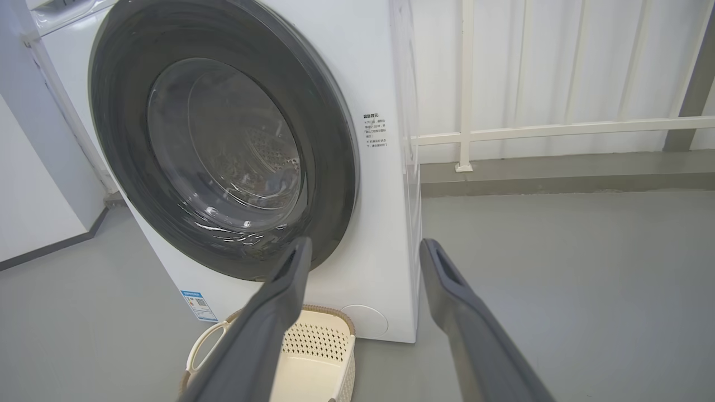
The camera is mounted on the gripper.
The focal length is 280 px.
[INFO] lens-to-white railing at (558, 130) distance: 41.6 inches.
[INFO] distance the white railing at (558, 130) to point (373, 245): 40.6 inches.
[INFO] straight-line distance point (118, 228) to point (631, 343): 80.8 inches.
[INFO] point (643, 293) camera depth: 22.8 inches.
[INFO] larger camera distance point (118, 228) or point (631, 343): Point (118, 228).
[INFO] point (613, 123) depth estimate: 39.5 inches.
